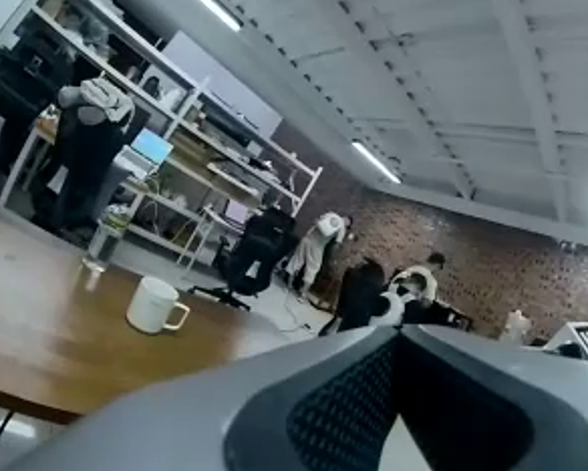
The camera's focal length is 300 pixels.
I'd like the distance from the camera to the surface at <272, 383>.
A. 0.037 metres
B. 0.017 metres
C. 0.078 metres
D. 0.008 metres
C
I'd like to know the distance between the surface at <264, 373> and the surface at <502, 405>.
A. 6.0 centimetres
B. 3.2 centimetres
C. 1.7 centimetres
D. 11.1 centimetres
A
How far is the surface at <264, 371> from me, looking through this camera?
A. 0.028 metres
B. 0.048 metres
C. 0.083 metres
C
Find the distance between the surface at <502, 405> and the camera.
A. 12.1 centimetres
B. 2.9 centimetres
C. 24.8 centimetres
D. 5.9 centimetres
D
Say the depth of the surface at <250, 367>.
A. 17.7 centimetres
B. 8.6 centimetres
B
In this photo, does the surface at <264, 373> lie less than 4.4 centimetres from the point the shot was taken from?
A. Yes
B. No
B
